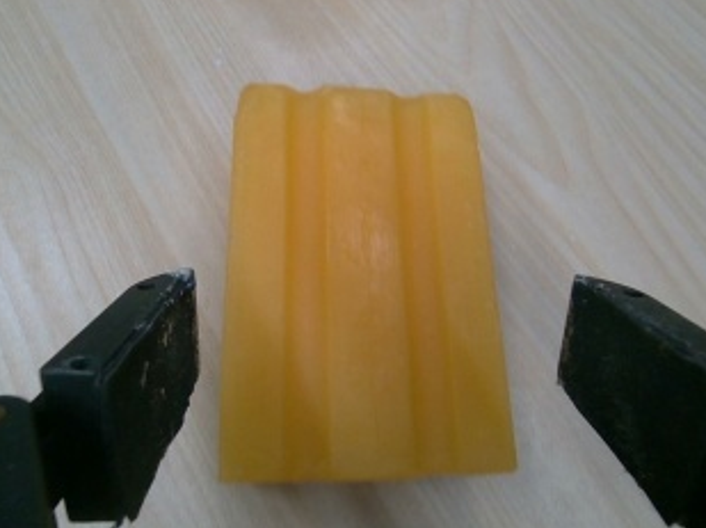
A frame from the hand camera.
Tell me if the ridged yellow-orange block is wider than 17 cm. Reply YES or NO. NO
The ridged yellow-orange block: how long? I need it in centimeters. Tell me briefly. Estimated 10.7 cm.
Distance of the ridged yellow-orange block from the lens? I need it in centimeters. Tell me briefly. Close to 12.1 cm.
